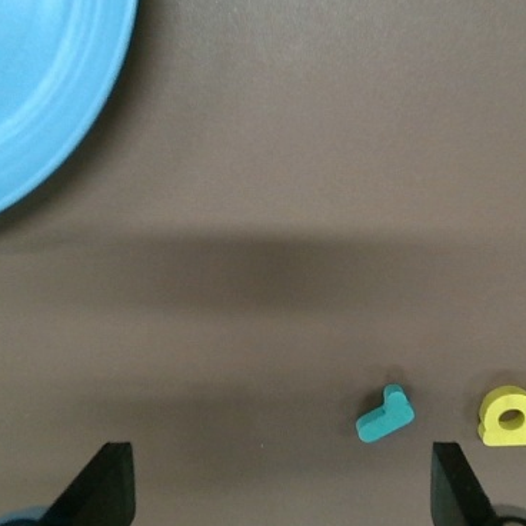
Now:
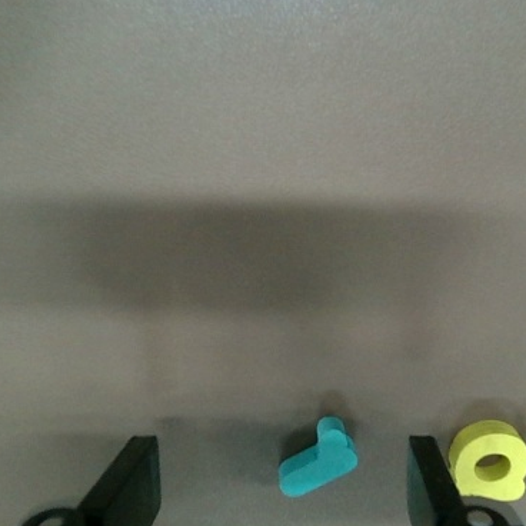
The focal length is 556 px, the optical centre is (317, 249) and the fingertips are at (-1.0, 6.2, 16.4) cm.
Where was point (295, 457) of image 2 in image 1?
[368, 414]
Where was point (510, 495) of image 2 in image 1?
[525, 441]
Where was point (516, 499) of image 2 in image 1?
out of view
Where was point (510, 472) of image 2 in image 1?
[525, 423]
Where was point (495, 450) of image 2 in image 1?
[513, 406]
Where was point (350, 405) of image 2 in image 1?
[408, 375]
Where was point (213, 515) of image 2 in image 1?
[307, 459]
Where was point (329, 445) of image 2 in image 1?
[393, 404]
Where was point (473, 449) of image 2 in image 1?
[497, 405]
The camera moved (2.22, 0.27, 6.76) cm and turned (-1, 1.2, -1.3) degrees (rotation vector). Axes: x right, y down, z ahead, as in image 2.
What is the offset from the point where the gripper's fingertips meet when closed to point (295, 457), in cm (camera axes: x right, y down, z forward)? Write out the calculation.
Same point in image 1: (368, 414)
Lens distortion: small
Corrected for the turn = (368, 414) rotated by (1, -1.2, 1.3) degrees = (352, 404)
Disparity in x = 352 − 295 = 57 px
Pixels from centre = 352 − 317 = 35 px
Depth = (focal length × move right − pixels from centre × move ahead) / disparity = (556 × 2.22 − 35 × 6.76) / 57 = (1234.32 − 236.6) / 57 = 997.72 / 57 = 17.5 cm
Right of the camera = (x − centre x) × depth / focal length = (295 − 317) × 17.5 / 556 = -0.7 cm
Down from the camera = (y − centre y) × depth / focal length = (457 − 249) × 17.5 / 556 = 6.5 cm
From the fingertips = (right, down, depth) − fingertips = (-0.7, 6.5, 17.5) − (-1.0, 6.2, 16.4) = (0.3, 0.3, 1.1) cm
Between the fingers? maybe
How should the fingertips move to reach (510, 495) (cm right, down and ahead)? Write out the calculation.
Same point in image 1: (525, 441)
Lens distortion: small
Corrected for the turn = (525, 441) rotated by (1, -1.2, 1.3) degrees = (506, 433)
Disparity in y = 433 − 495 = -62 px
Pixels from centre = 433 − 249 = 184 px
Depth = (focal length × move down − pixels from centre × move ahead) / disparity = (556 × 0.27 − 184 × 6.76) / (-62) = (150.12 − 1243.84) / (-62) = -1093.72 / (-62) = 17.6 cm
Right of the camera = (x − centre x) × depth / focal length = (510 − 317) × 17.6 / 556 = 6.1 cm
Down from the camera = (y − centre y) × depth / focal length = (495 − 249) × 17.6 / 556 = 7.8 cm
From the fingertips = (right, down, depth) − fingertips = (6.1, 7.8, 17.6) − (-1.0, 6.2, 16.4) = (7.1, 1.6, 1.2) cm
Between the fingers? no
